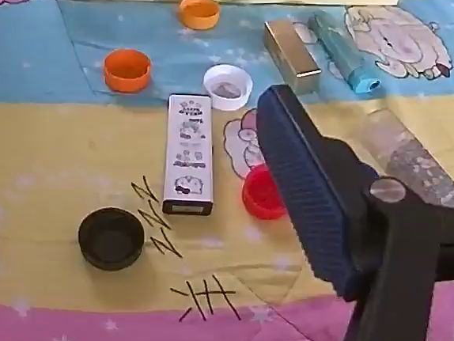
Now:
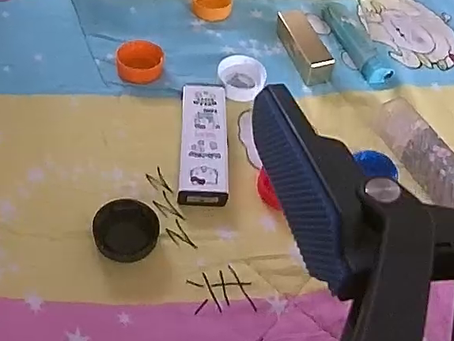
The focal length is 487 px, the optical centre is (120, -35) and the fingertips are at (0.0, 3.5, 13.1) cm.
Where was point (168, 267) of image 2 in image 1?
[152, 276]
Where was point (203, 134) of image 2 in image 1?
[188, 144]
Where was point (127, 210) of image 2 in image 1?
[113, 218]
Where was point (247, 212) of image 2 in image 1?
[232, 222]
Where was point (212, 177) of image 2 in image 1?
[197, 187]
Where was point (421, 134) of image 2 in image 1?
[405, 146]
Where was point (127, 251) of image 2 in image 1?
[113, 259]
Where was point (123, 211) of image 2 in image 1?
[108, 220]
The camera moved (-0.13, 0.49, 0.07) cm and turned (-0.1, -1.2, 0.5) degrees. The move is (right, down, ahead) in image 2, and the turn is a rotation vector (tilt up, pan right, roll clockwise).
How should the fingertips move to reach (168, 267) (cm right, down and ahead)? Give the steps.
Same point in image 1: (152, 276)
Lens distortion: too large to triangulate
Depth: about 18.6 cm
Right of the camera: about 2.1 cm
Down from the camera: about 13.5 cm
Offset = (right, down, depth) - fingertips = (2.1, 13.5, 18.6) - (0.0, 3.5, 13.1) = (2.1, 10.0, 5.5) cm
Between the fingers? no
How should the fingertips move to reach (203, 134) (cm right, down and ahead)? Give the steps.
Same point in image 1: (188, 144)
Lens distortion: too large to triangulate
Depth: about 24.5 cm
Right of the camera: about 4.4 cm
Down from the camera: about 9.0 cm
Offset = (right, down, depth) - fingertips = (4.4, 9.0, 24.5) - (0.0, 3.5, 13.1) = (4.4, 5.5, 11.4) cm
Between the fingers? no
